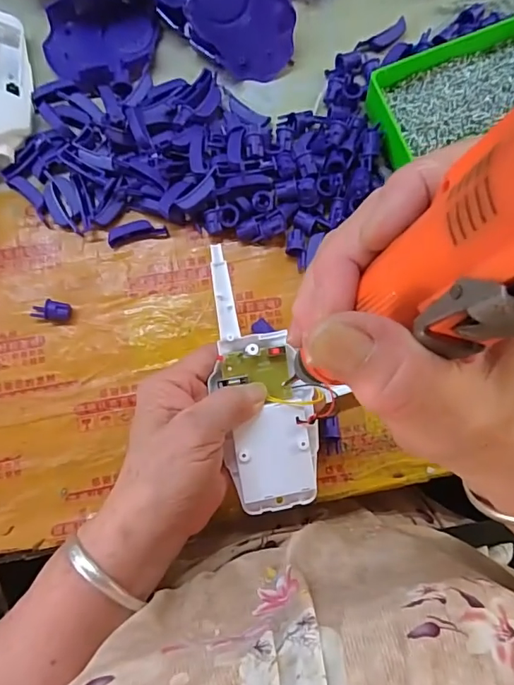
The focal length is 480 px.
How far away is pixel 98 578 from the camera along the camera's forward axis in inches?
9.89

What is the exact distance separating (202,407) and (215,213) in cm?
15.6

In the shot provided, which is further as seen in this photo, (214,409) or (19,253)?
(19,253)

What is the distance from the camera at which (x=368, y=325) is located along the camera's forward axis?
0.13 meters

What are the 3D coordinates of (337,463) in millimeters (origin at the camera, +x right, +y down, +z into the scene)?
(57, 86, 337)

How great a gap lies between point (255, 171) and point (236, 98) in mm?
69

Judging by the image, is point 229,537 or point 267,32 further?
point 267,32

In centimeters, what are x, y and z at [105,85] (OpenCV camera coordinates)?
(-11.4, -19.2, 37.8)

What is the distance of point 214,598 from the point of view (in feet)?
0.87

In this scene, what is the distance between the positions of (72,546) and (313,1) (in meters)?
0.43

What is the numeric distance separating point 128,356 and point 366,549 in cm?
20.6

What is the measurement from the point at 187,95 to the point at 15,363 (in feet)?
0.77

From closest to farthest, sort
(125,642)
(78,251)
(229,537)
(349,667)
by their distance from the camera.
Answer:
(349,667), (125,642), (229,537), (78,251)

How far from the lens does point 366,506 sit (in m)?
0.35

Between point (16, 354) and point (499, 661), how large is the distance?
33.7cm

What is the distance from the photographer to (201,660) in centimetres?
20.4

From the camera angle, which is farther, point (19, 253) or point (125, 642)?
point (19, 253)

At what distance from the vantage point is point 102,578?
0.25 meters

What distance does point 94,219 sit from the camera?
0.36 metres

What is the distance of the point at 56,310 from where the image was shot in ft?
1.13

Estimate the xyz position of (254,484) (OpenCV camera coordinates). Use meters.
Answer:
(-0.002, 0.087, 0.290)

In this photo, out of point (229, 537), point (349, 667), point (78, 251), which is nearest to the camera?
point (349, 667)

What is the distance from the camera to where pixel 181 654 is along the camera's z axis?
0.21 meters
